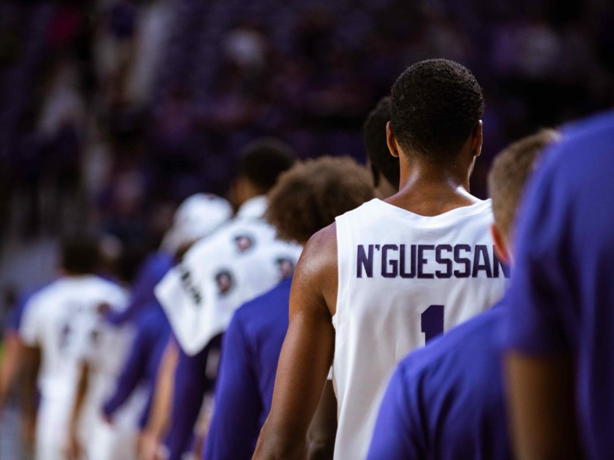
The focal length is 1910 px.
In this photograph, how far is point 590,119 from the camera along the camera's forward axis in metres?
2.64

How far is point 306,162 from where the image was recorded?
6.19 meters

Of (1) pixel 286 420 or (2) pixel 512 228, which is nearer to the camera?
(2) pixel 512 228

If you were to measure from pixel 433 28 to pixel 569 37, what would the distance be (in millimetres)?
1892

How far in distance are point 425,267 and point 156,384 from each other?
6.59 meters

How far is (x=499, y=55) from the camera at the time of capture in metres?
23.7

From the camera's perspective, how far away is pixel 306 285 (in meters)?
4.38

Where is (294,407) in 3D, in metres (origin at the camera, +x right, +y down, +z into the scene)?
(-0.03, 0.41, 4.37)

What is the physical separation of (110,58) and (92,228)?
556 centimetres

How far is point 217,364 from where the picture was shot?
8378 millimetres

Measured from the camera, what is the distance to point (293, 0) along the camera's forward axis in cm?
3049

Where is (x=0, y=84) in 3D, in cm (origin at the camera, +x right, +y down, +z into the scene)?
(-465, -221, 2895)

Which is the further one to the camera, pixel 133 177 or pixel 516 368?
pixel 133 177

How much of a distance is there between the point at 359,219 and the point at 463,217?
239mm

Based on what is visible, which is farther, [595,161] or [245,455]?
[245,455]

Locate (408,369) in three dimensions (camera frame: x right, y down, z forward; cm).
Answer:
(18, 24, 333)

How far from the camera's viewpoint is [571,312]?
2363mm

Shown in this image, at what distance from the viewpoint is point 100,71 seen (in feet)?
94.4

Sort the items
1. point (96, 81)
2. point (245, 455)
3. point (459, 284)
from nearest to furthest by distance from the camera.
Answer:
point (459, 284), point (245, 455), point (96, 81)

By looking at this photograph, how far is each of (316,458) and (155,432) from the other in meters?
4.87

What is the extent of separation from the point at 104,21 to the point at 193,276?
22.6 metres

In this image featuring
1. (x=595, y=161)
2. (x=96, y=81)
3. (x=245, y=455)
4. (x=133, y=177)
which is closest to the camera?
(x=595, y=161)

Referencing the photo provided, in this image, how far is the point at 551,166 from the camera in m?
2.33
